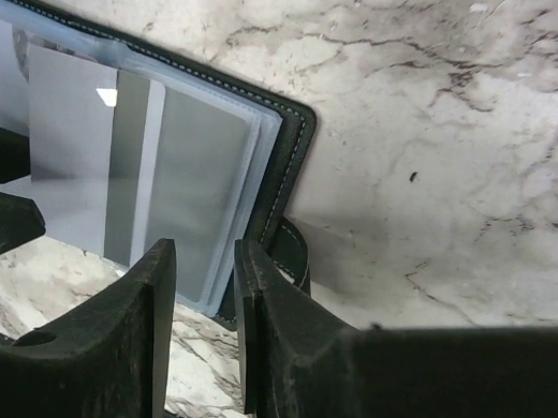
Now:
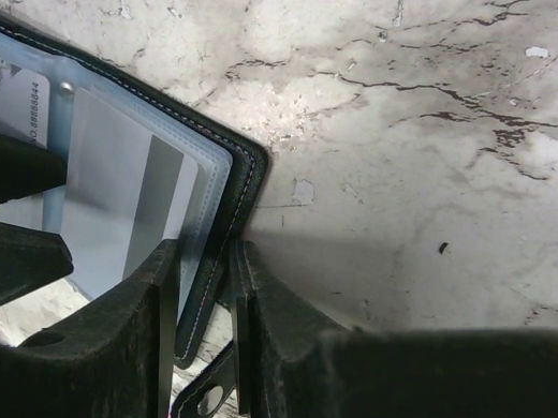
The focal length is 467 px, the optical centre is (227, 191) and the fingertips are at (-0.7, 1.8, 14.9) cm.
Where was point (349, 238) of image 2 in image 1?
[335, 177]
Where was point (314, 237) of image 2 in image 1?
[306, 178]
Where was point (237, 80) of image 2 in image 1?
[236, 46]
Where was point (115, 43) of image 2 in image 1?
[126, 19]
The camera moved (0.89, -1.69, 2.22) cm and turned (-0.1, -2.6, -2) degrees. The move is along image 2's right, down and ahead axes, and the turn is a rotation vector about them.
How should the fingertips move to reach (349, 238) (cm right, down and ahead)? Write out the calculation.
Same point in image 1: (335, 177)
Lens distortion: small
Corrected for the turn = (335, 177) rotated by (0.1, 2.6, 2) degrees = (358, 180)
Shift in y = 180 - 238 = -58 px
Pixels from centre = 180 - 191 = -11 px
Depth = (focal length * move down - pixels from centre * move ahead) / shift = (467 * (-1.69) - (-11) * 2.22) / (-58) = (-789.23 - (-24.42)) / (-58) = -764.81 / (-58) = 13.2 cm
Right of the camera = (x - centre x) * depth / focal length = (349 - 227) * 13.2 / 467 = 3.4 cm
Down from the camera = (y - centre y) * depth / focal length = (238 - 191) * 13.2 / 467 = 1.3 cm
Offset = (right, down, depth) - fingertips = (3.4, 1.3, 13.2) - (-0.7, 1.8, 14.9) = (4.1, -0.5, -1.7) cm
Between the fingers? maybe
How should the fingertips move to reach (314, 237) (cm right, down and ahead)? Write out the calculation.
Same point in image 1: (306, 178)
Lens distortion: small
Corrected for the turn = (306, 178) rotated by (0.1, 2.6, 2) degrees = (328, 180)
Shift in y = 180 - 237 = -57 px
Pixels from centre = 180 - 191 = -11 px
Depth = (focal length * move down - pixels from centre * move ahead) / shift = (467 * (-1.69) - (-11) * 2.22) / (-57) = (-789.23 - (-24.42)) / (-57) = -764.81 / (-57) = 13.4 cm
Right of the camera = (x - centre x) * depth / focal length = (314 - 227) * 13.4 / 467 = 2.5 cm
Down from the camera = (y - centre y) * depth / focal length = (237 - 191) * 13.4 / 467 = 1.3 cm
Offset = (right, down, depth) - fingertips = (2.5, 1.3, 13.4) - (-0.7, 1.8, 14.9) = (3.2, -0.5, -1.5) cm
Between the fingers? maybe
